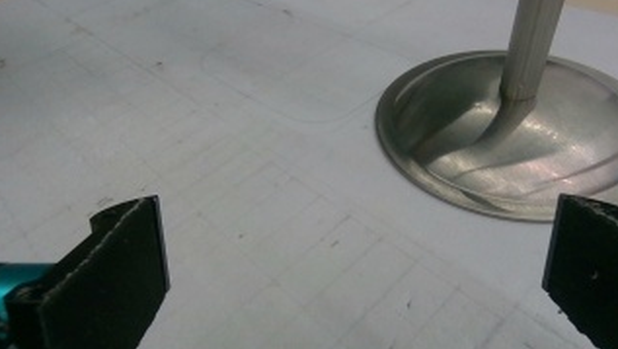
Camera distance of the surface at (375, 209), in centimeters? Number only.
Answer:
20.1
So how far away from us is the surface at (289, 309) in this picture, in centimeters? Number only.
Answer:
16.8
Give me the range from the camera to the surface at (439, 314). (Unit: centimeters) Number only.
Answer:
15.9
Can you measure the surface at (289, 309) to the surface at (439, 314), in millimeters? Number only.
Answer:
58
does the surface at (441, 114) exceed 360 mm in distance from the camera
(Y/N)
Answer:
N
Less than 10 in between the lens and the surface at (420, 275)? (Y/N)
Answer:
Y
